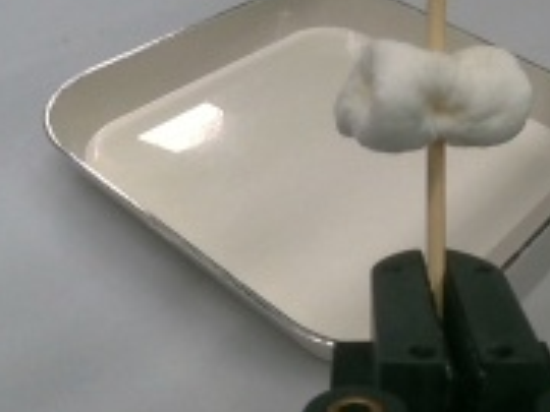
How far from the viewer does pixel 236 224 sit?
0.676 feet

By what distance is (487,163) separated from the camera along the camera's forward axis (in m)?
0.23

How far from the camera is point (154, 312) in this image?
0.604 ft

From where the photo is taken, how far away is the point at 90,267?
0.644 feet

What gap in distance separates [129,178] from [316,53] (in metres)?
0.10

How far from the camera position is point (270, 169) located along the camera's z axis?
0.736 feet

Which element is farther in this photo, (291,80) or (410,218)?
(291,80)

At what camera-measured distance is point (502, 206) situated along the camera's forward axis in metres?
0.21

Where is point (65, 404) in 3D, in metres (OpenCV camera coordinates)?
(-0.050, 0.048, 0.164)

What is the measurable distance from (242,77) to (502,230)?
117mm

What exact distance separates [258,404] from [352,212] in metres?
0.07

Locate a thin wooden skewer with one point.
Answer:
(435, 209)

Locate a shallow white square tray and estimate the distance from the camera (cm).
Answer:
[172,53], 25.3 cm

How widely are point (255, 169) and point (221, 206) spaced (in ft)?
0.07

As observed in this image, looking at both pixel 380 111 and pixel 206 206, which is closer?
pixel 380 111

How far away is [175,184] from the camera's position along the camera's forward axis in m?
0.22

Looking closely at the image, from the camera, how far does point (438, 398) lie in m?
0.07

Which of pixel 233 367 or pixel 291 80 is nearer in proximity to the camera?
pixel 233 367

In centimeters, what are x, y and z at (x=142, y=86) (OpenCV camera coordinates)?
(-4.6, -4.2, 24.8)
